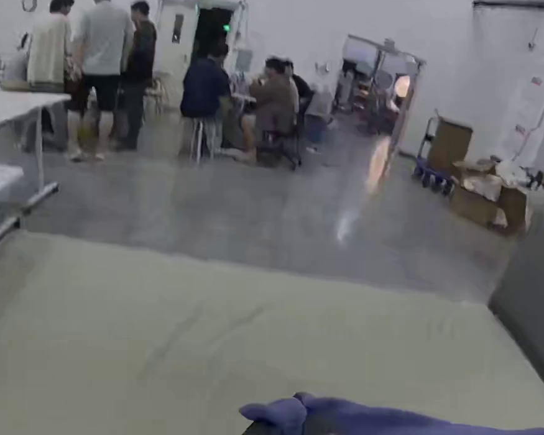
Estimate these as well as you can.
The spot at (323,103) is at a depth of 642 cm.
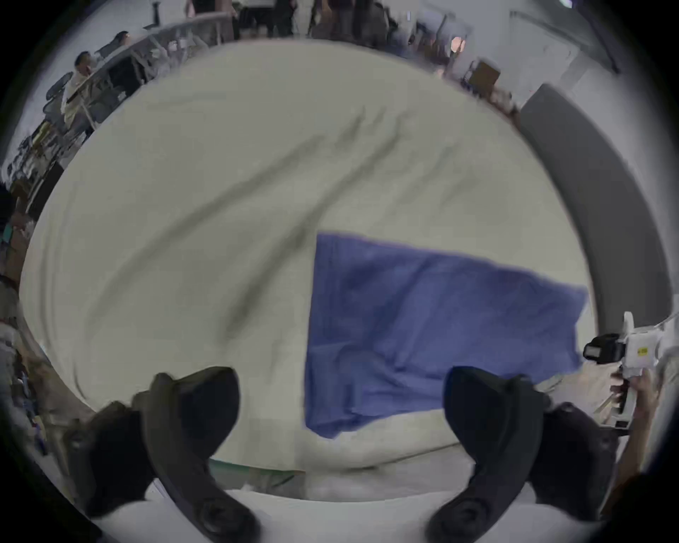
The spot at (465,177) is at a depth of 31 cm.
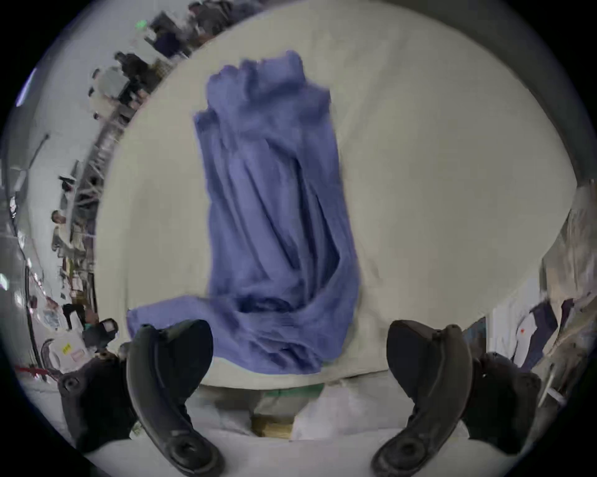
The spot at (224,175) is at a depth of 22 cm.
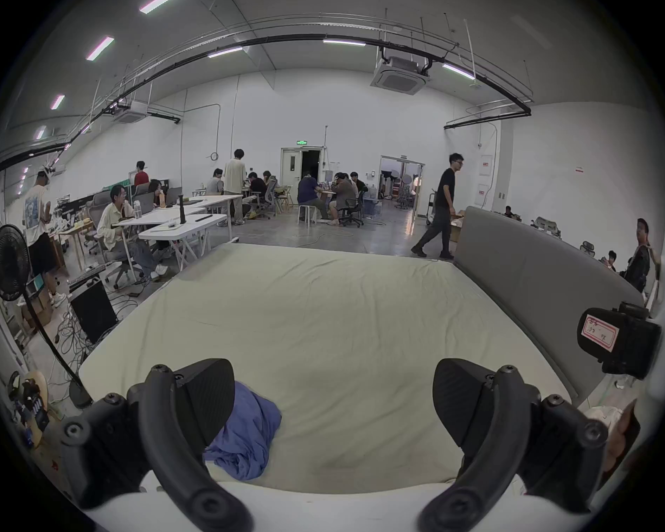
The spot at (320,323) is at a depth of 78 cm.
